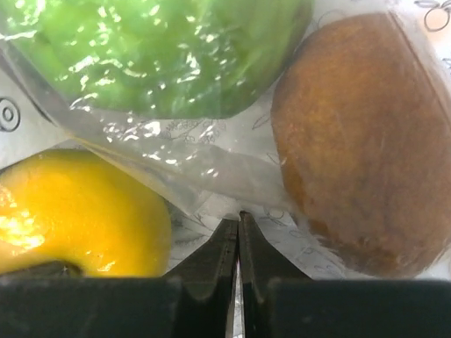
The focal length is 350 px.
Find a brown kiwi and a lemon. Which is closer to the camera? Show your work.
Brown kiwi: pixel (366, 142), depth ≈ 9.0 cm
Lemon: pixel (66, 212), depth ≈ 11.5 cm
Depths: 9.0 < 11.5
Closer to the camera: brown kiwi
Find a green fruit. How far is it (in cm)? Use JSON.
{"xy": [145, 32], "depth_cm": 8.4}
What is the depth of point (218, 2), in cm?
8.0
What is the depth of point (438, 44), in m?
0.105
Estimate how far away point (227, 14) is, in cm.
8.2
